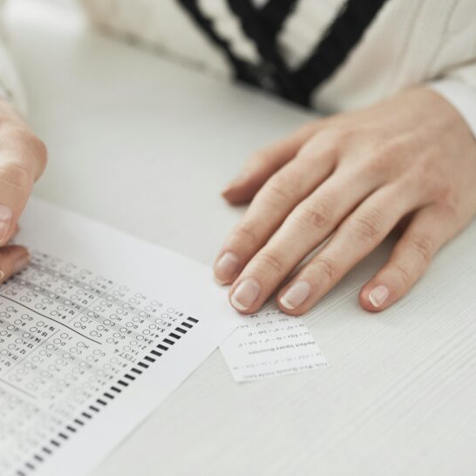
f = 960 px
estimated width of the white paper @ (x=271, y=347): 39 millimeters.
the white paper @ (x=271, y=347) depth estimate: 385 millimeters.
